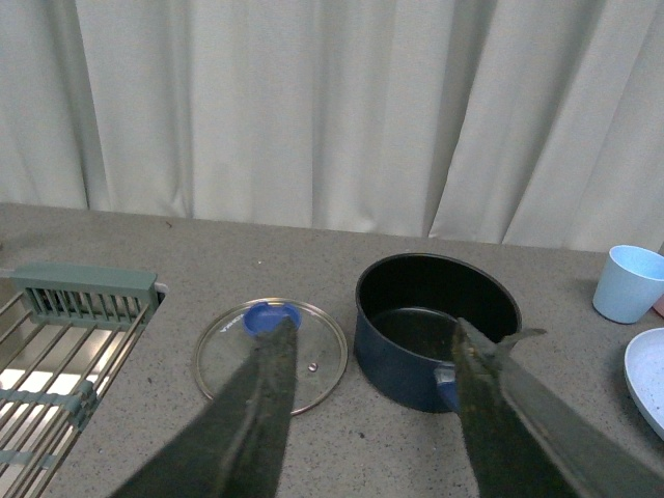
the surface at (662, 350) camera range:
0.494 metres
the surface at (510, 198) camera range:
0.672 metres
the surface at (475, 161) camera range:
0.615 metres
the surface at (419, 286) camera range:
0.518 metres
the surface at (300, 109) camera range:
0.593 metres
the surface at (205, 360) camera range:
0.459 metres
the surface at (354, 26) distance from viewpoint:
0.545 metres
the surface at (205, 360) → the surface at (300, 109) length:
0.365 metres
